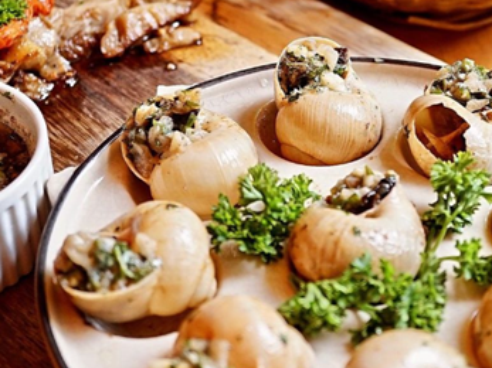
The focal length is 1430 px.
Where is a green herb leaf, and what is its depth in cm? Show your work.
Position in the image: (369, 299)
Endpoints: (280, 307), (445, 293)
Span in the image = √((445 - 280)² + (307 - 293)²) = 166 px
Actual span ≈ 4.4 cm
Depth = focal length × actual span / span in the image = 1430 × 4.4 / 166 = 37.9 cm
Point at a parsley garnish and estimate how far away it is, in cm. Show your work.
Position in the image: (261, 213)
Endpoints: (216, 249), (306, 177)
Span in the image = √((306 - 216)² + (249 - 177)²) = 115 px
Actual span ≈ 3.3 cm
Depth = focal length × actual span / span in the image = 1430 × 3.3 / 115 = 41.0 cm
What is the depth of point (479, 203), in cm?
41.7
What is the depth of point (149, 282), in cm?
37.1
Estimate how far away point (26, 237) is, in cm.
42.7
